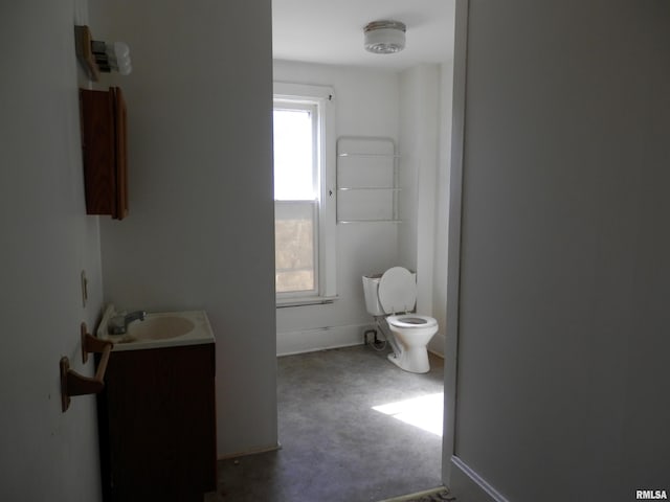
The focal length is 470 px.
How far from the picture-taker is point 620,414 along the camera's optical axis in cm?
141

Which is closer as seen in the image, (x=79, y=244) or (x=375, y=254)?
(x=79, y=244)

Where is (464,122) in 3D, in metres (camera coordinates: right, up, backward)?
(0.57, 0.56, -2.04)

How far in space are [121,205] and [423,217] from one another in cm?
287

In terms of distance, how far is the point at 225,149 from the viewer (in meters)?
2.36

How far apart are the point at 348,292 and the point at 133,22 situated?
2.84m

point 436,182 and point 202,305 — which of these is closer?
point 202,305

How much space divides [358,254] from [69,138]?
3.17 m

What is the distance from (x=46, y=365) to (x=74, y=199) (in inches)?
25.5

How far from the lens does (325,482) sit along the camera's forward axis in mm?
2277

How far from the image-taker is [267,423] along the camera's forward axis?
8.43ft

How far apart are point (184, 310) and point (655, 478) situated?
6.56 ft

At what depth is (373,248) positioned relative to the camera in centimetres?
443

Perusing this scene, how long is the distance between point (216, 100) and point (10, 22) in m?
1.52

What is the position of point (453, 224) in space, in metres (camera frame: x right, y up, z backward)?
(0.54, 0.12, -2.12)

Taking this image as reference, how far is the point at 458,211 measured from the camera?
210cm

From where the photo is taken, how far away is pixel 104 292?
7.29 feet

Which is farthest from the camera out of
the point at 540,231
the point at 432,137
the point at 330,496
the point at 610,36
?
the point at 432,137

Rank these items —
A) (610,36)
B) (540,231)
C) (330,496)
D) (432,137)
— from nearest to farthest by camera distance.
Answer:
1. (610,36)
2. (540,231)
3. (330,496)
4. (432,137)

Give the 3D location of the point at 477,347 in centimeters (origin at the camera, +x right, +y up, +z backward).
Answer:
(62, -42, -202)

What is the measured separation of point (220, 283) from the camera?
2422mm

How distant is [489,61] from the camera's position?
189cm

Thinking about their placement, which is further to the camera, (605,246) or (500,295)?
(500,295)
